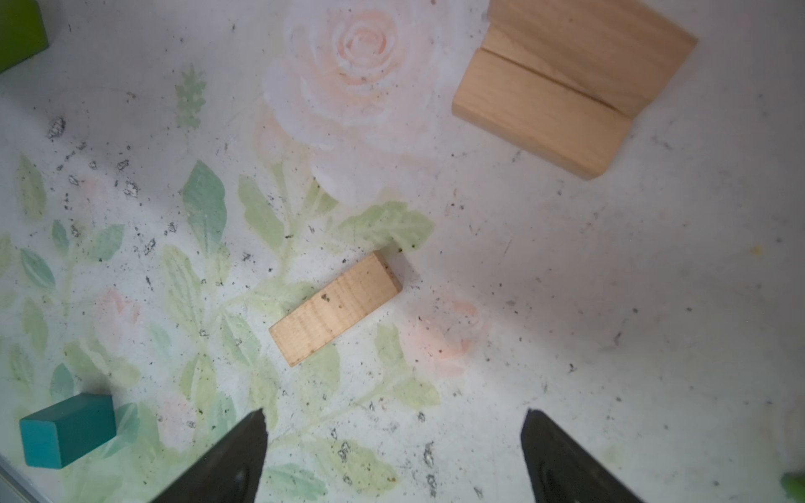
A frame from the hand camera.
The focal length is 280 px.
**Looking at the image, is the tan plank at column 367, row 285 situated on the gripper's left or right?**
Left.

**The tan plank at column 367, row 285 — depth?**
147mm.

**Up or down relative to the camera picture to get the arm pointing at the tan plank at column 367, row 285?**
Up.

